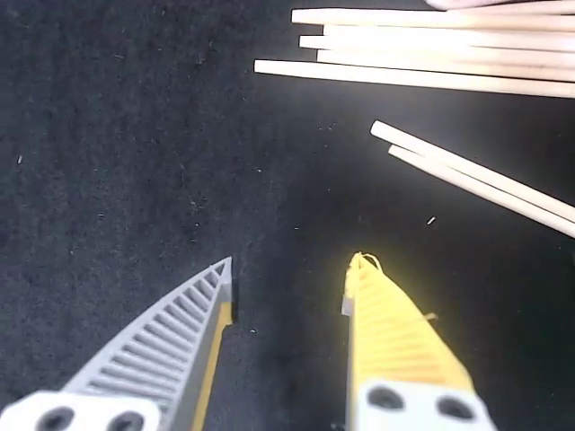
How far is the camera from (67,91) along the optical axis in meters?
0.169

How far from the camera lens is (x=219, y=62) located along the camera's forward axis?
0.167 m

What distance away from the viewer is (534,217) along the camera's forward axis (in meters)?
0.174

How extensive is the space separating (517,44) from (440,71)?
32 millimetres

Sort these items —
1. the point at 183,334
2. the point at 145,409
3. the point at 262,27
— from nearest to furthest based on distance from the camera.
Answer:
the point at 145,409 → the point at 183,334 → the point at 262,27

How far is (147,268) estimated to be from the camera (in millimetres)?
180

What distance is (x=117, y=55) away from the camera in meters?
0.167

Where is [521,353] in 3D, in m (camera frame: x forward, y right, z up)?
(0.185, 0.111, -0.065)

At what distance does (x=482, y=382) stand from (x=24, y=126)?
0.230 meters

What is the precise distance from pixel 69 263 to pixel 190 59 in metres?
0.102

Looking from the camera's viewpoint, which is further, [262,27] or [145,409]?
[262,27]

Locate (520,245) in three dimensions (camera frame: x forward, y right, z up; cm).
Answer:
(17.8, 10.6, -1.5)

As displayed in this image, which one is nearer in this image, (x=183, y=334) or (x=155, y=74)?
(x=183, y=334)

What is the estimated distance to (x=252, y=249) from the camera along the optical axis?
0.585ft

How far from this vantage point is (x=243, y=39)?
0.166 m

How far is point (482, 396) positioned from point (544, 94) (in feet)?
0.444

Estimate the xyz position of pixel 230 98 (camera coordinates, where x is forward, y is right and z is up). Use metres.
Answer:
(0.169, -0.019, 0.046)

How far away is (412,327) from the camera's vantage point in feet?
0.324

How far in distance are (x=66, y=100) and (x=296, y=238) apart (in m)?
0.112

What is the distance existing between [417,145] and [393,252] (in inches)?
1.86

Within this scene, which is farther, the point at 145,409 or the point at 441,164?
the point at 441,164

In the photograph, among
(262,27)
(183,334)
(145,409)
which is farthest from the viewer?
(262,27)

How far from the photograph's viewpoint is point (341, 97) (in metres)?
0.169
